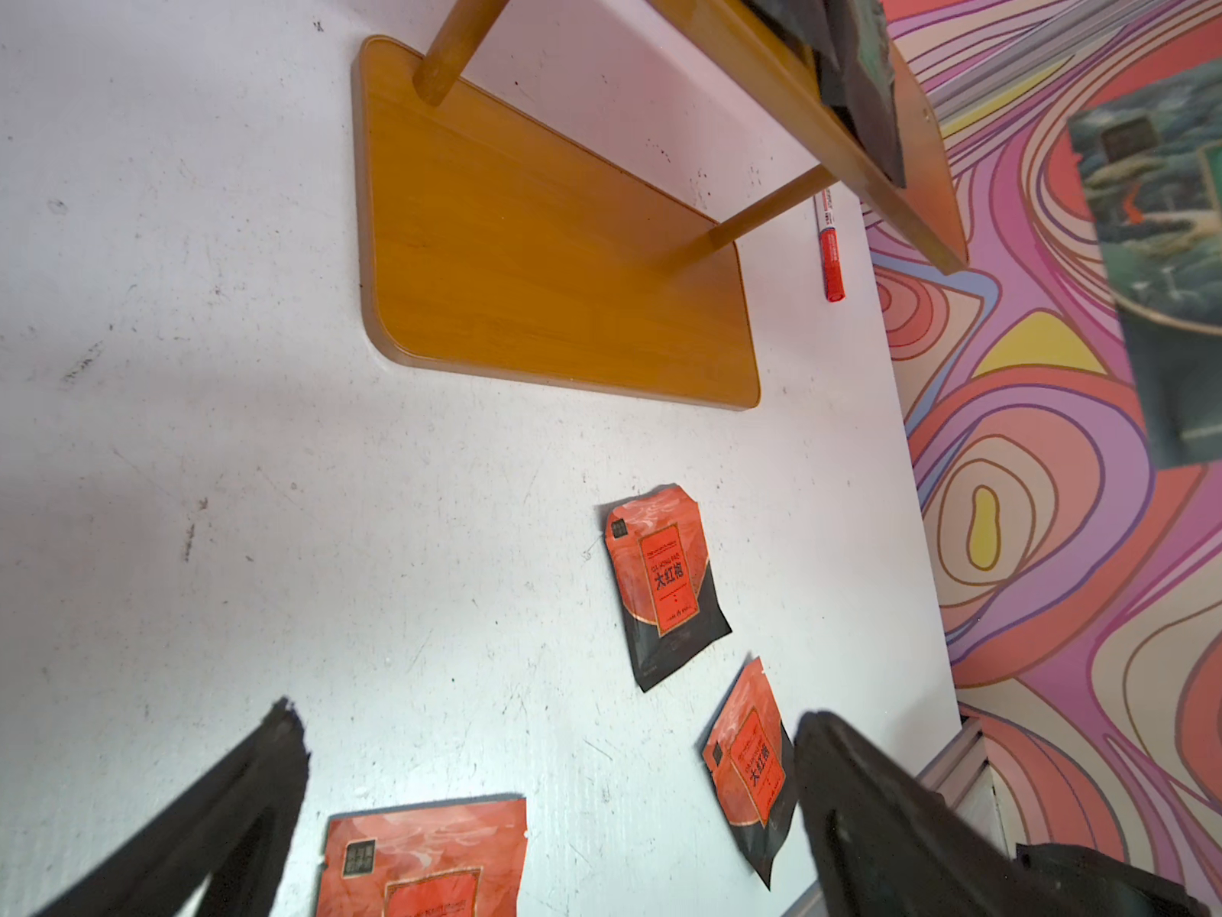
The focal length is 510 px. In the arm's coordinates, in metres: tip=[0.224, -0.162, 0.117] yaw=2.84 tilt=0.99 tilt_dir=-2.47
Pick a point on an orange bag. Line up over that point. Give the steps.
Orange bag: at (432, 861)
Where the gripper would land: (347, 686)
Gap right in the picture ~ 0.035 m
Gap up in the picture ~ -0.055 m
Picture right, in the arm's axes = (cos(yaw), sin(yaw)) = (cos(2.84), sin(2.84)) = (-0.955, 0.297)
Picture up, in the arm's axes = (-sin(yaw), cos(yaw)) = (-0.297, -0.955)
Move = gap right * picture right + gap up * picture up = 0.035 * (-0.955, 0.297) + (-0.055) * (-0.297, -0.955) = (-0.017, 0.063) m
New position = tip + move = (0.224, -0.162) + (-0.017, 0.063) = (0.207, -0.099) m
Distance to move = sqrt((-0.017)**2 + 0.063**2) = 0.065 m
Lined up to begin with (within 0.02 m)? 0.065 >= 0.02, so no
